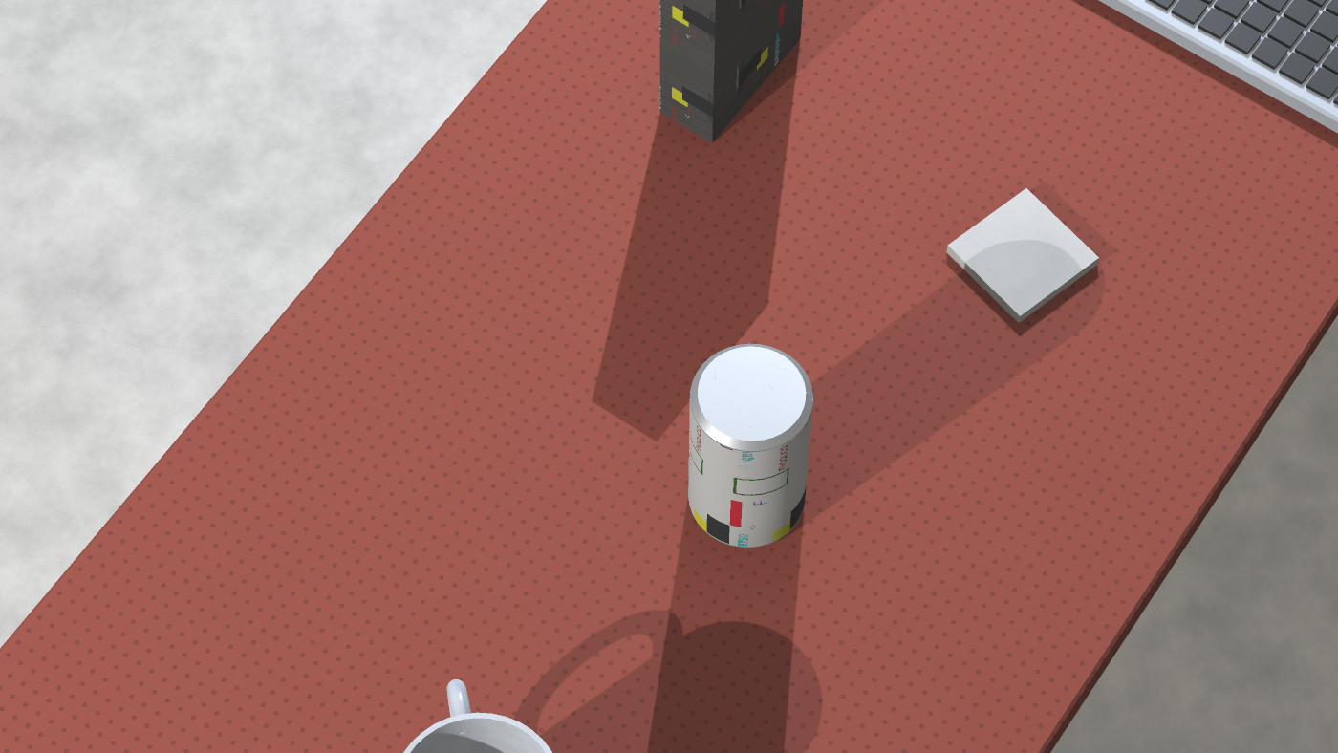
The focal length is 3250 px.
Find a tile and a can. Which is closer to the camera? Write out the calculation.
Tile: at (1023, 255), depth ≈ 191.2 cm
Can: at (748, 444), depth ≈ 172.2 cm
Compare the depths: 172.2 < 191.2
Answer: can
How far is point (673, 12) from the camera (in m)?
1.87
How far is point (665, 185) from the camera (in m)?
1.95
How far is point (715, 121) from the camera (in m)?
1.94
